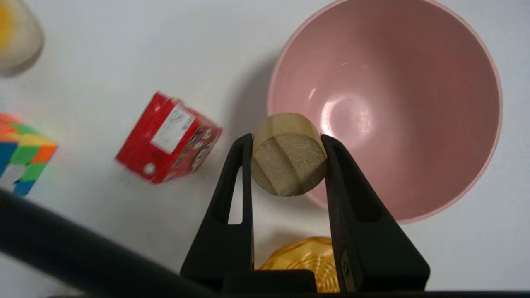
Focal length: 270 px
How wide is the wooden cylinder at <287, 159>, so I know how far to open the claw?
The wooden cylinder at <287, 159>: about 3.1 cm.
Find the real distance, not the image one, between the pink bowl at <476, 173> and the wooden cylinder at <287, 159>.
I get 13.8 cm.
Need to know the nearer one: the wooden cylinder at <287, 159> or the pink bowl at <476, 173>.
Pretty sure it's the wooden cylinder.
